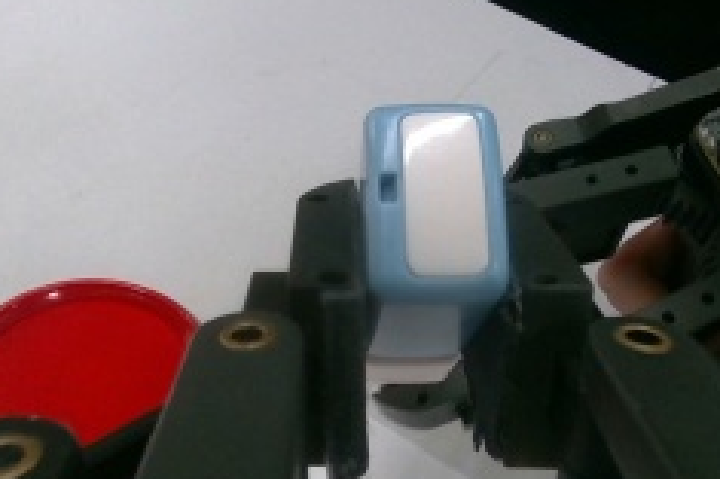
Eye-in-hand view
Prompt: What does the small blue-and-white stamp-like block near [431, 157] measure across? Use inches.
Response: 0.7

Prompt: Length of the small blue-and-white stamp-like block near [431, 157]? Use inches.
Response: 1.6

